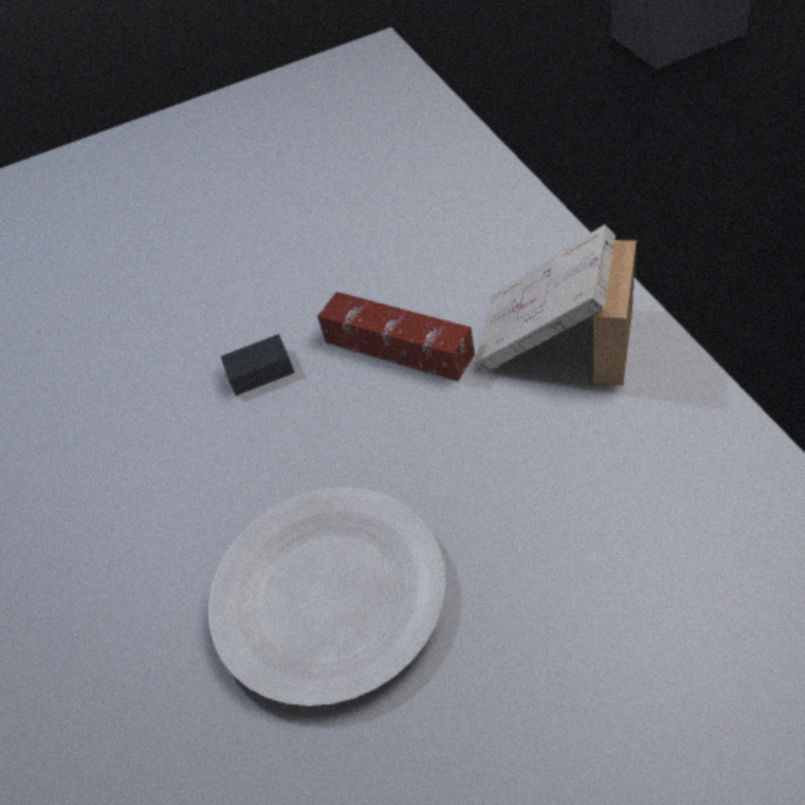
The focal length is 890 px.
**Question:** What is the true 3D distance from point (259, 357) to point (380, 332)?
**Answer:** ~0.143 meters

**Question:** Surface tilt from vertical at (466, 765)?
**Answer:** ~90°

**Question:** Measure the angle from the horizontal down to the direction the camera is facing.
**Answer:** ~49°

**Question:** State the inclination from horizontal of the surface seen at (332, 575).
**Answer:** ~0°

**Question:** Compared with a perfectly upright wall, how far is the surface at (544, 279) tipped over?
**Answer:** ~50°

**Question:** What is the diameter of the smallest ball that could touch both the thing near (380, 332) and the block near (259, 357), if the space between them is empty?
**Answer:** ~0.047 meters

